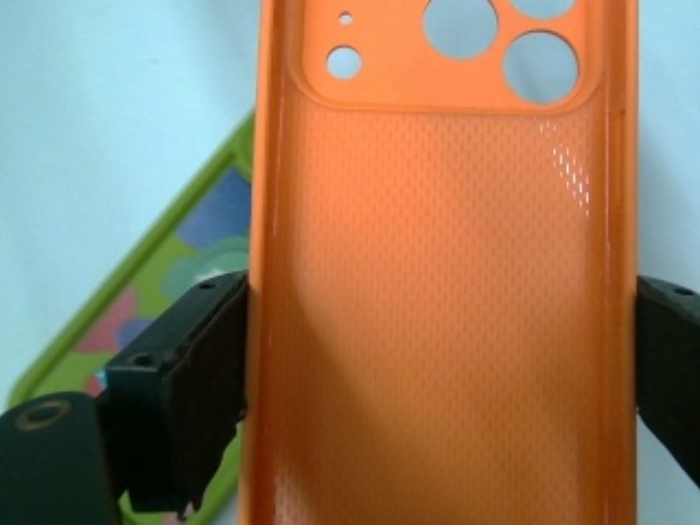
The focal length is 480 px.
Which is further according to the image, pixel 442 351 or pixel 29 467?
pixel 442 351

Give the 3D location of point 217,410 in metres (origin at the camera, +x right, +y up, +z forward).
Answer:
(-0.020, -0.023, 0.075)

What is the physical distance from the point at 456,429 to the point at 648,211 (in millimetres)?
123

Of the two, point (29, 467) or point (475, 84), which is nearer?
point (29, 467)

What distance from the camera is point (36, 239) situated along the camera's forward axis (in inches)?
6.94

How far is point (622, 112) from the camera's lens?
0.082 m

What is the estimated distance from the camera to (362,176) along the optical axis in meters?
0.091

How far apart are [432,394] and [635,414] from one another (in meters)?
0.035

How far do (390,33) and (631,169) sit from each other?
5.1cm

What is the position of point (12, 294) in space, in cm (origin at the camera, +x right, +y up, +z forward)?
(-11.6, -1.1, 17.4)

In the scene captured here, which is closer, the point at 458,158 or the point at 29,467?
the point at 29,467

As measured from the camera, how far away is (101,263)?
0.172 metres

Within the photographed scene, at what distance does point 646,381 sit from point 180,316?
76 millimetres

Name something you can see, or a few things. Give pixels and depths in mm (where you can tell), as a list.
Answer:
- green phone case [160,296]
- orange phone case [440,272]: 88 mm

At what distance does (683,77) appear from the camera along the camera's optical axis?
0.166 metres

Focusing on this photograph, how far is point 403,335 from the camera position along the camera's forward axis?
0.088 metres

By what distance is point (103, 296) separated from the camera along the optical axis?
0.158 meters

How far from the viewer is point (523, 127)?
0.088m
